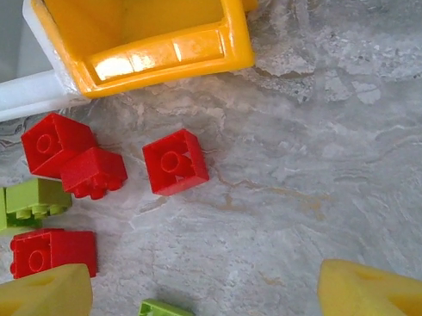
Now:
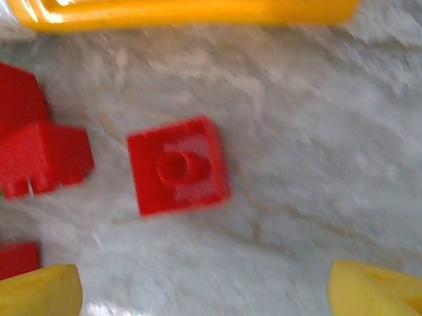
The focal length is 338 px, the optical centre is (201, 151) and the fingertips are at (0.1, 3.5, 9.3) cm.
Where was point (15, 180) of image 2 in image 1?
[81, 183]
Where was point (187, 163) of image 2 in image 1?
[177, 158]
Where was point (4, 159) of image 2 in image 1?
[75, 171]
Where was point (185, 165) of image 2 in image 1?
[176, 159]
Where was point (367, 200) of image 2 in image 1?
[292, 168]
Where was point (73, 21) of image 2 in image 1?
[110, 88]
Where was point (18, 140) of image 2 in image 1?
[82, 159]
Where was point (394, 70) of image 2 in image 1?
[296, 89]
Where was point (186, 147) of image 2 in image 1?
[176, 149]
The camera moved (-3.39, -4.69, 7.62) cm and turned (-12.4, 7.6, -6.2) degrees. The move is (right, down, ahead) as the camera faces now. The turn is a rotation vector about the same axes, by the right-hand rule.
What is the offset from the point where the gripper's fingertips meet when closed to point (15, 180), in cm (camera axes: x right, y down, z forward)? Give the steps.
In image 1: (81, 183)
Lens distortion: small
Corrected for the turn = (81, 183) rotated by (12.4, -7.6, 6.2) degrees = (28, 93)
Shift in y = 93 − 180 = -87 px
Pixels from centre = 93 − 151 = -58 px
Depth = (focal length × move down − pixels from centre × move ahead) / shift = (338 × (-4.69) − (-58) × 7.62) / (-87) = (-1585.22 − (-441.96)) / (-87) = -1143.26 / (-87) = 13.1 cm
Right of the camera = (x − centre x) × depth / focal length = (15 − 201) × 13.1 / 338 = -7.2 cm
Down from the camera = (y − centre y) × depth / focal length = (180 − 151) × 13.1 / 338 = 1.1 cm
Offset = (right, down, depth) − fingertips = (-7.2, 1.1, 13.1) − (0.1, 3.5, 9.3) = (-7.3, -2.4, 3.8) cm
Between the fingers? no
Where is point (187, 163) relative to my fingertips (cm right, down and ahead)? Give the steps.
In image 1: (177, 158)
Lens distortion: small
Corrected for the turn = (177, 158) rotated by (12.4, -7.6, 6.2) degrees = (134, 78)
Shift in y = 78 − 163 = -85 px
Pixels from centre = 78 − 151 = -73 px
Depth = (focal length × move down − pixels from centre × move ahead) / shift = (338 × (-4.69) − (-73) × 7.62) / (-85) = (-1585.22 − (-556.26)) / (-85) = -1028.96 / (-85) = 12.1 cm
Right of the camera = (x − centre x) × depth / focal length = (187 − 201) × 12.1 / 338 = -0.5 cm
Down from the camera = (y − centre y) × depth / focal length = (163 − 151) × 12.1 / 338 = 0.4 cm
Offset = (right, down, depth) − fingertips = (-0.5, 0.4, 12.1) − (0.1, 3.5, 9.3) = (-0.6, -3.1, 2.8) cm
Between the fingers? no
